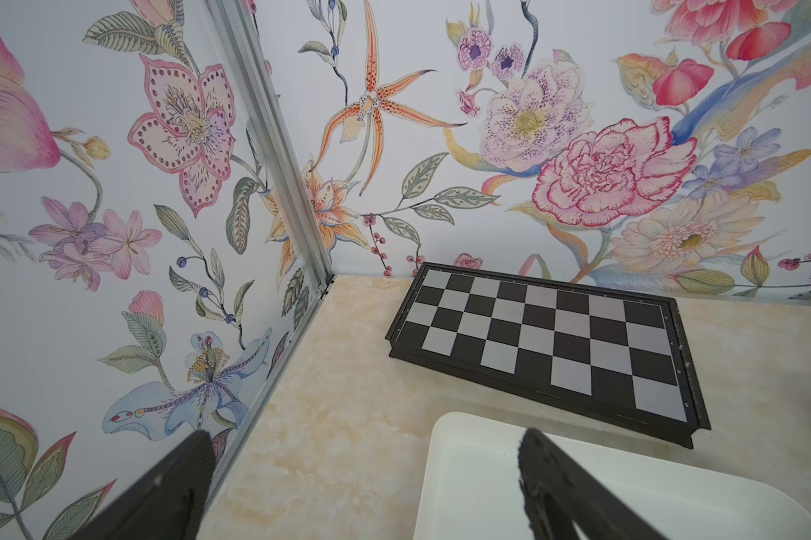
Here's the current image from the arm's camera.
<question>Give the horizontal offset in the image from the fingertips to the white tray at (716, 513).</question>
<answer>0.287 m right.</answer>
<question>How far do the fingertips need to slide left or right to match up with the chessboard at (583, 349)?</question>
<answer>0.241 m right.</answer>
<question>The chessboard: how far in front of the fingers, along the direction the hand points?</question>
<answer>Roughly 0.212 m.</answer>
<question>Looking at the wrist camera feed, what's the up/down separation between the white tray and the gripper's pointing line?</question>
<answer>0.194 m down.</answer>
